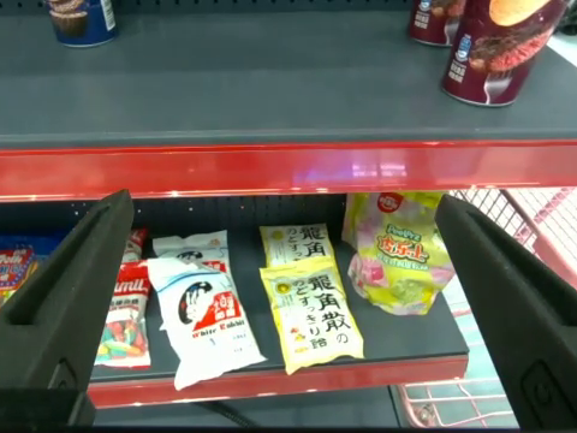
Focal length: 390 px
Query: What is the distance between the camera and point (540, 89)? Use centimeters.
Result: 38.6 cm
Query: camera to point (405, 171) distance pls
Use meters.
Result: 0.318 m
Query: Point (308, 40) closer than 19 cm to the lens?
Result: no
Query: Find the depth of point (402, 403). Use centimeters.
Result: 91.9 cm
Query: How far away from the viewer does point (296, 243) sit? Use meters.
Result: 0.730 m
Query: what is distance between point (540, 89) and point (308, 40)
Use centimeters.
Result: 23.3 cm
